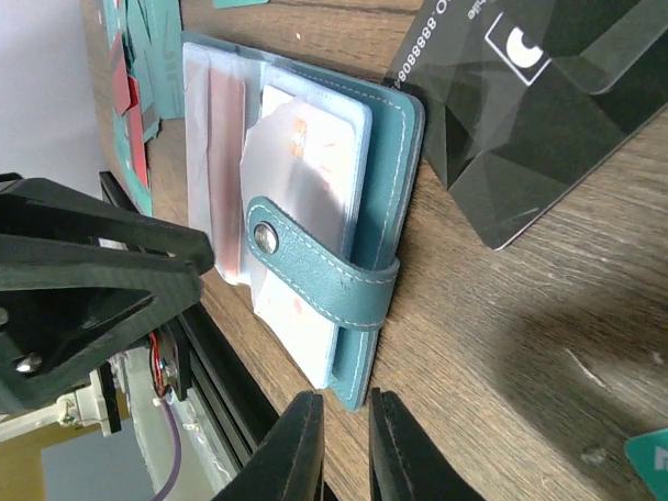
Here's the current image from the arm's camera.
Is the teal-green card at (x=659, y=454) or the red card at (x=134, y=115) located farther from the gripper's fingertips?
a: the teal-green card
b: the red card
b
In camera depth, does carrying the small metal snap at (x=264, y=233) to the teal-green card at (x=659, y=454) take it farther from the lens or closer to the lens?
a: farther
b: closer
b
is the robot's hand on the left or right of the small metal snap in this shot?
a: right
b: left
a
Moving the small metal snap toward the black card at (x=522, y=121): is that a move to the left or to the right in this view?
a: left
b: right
b
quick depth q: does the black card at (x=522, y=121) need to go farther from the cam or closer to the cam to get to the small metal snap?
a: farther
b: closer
a
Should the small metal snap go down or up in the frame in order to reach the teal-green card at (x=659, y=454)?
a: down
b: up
a
